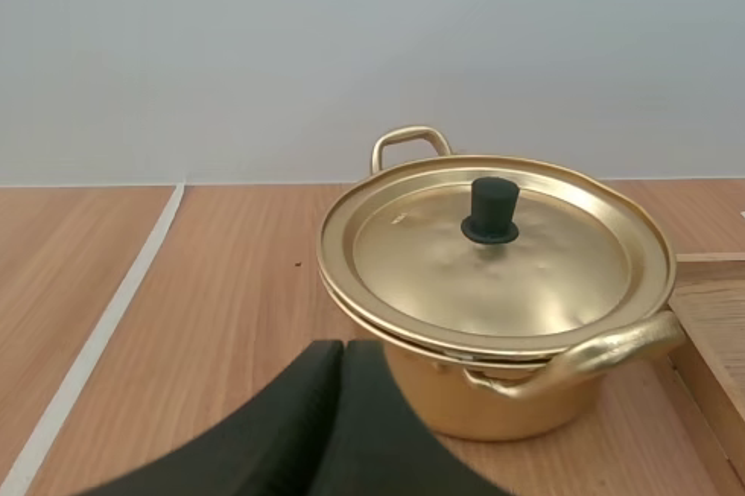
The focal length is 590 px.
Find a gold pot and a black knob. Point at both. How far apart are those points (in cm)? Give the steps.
Gold pot: at (510, 279), depth ~ 25.6 cm
Black knob: at (488, 225), depth ~ 27.6 cm
Difference across the image ~ 2.4 cm
Depth difference = 27.6 - 25.6 = 2.0 cm
Total distance = sqrt(difference across the image**2 + depth difference**2) = sqrt(2.4**2 + 2.0**2) = 3.1 cm
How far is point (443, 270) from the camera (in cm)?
26.5
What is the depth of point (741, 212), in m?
0.460
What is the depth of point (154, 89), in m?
0.446
